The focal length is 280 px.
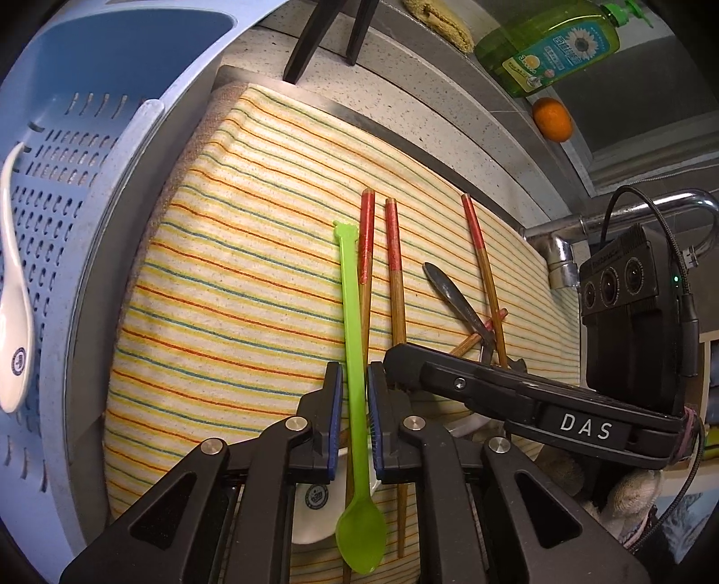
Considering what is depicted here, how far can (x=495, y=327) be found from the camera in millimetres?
188

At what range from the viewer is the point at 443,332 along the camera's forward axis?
0.556 ft

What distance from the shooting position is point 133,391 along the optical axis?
0.08 m

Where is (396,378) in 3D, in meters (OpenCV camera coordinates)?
(0.020, 0.037, 0.125)

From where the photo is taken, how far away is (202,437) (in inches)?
3.60

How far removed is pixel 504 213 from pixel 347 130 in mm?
263

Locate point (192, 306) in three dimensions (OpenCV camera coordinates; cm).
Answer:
(-6.5, 0.3, 9.8)

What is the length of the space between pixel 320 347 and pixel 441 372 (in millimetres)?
56

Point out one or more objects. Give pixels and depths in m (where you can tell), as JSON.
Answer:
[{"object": "green plastic spoon", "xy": [353, 341], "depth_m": 0.123}, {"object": "white ceramic spoon", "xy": [14, 287]}, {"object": "blue perforated drain basket", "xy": [72, 148]}, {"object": "sponge", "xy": [441, 17]}, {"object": "striped cloth", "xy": [234, 279], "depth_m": 0.109}, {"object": "steel tap", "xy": [566, 251], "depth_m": 0.266}]

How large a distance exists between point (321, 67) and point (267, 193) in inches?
7.68

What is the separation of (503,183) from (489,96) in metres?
0.14

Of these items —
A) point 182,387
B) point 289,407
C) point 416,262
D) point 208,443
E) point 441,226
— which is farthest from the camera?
point 441,226

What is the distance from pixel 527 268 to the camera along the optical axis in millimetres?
252

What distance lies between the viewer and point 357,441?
0.11 m

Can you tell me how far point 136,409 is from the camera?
79mm

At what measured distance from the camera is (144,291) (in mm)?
86

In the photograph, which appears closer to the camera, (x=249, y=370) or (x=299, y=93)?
(x=249, y=370)

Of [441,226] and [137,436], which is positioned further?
[441,226]
